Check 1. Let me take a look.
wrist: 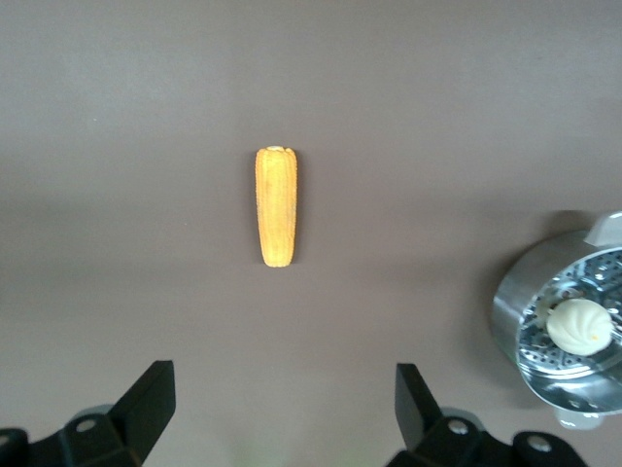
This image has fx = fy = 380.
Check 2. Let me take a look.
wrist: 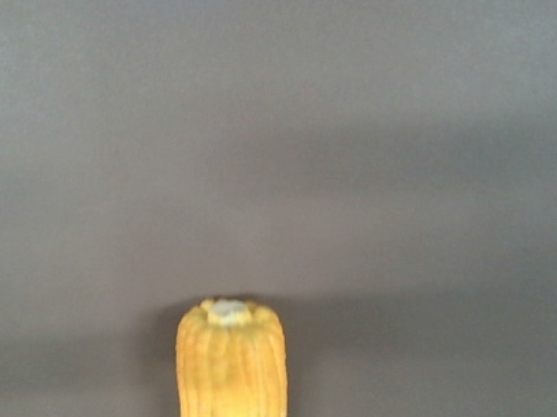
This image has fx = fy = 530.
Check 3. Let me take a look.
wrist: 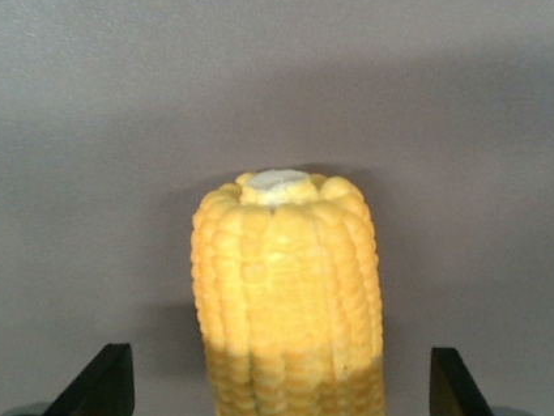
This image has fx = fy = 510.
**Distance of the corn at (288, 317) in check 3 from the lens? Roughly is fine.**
126 millimetres.

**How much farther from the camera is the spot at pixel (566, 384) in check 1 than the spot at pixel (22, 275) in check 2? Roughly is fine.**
309 millimetres.

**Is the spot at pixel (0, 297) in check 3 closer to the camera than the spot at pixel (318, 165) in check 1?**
Yep.

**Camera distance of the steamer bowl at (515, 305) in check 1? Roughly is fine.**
481 millimetres.

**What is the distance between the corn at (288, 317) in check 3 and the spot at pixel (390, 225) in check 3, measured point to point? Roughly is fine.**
53 millimetres.

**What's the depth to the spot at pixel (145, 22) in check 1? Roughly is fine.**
447 millimetres.

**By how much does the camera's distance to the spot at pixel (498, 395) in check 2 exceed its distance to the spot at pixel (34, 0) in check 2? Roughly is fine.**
64 millimetres.

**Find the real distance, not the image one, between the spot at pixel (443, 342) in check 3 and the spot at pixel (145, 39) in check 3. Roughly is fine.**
137 millimetres.

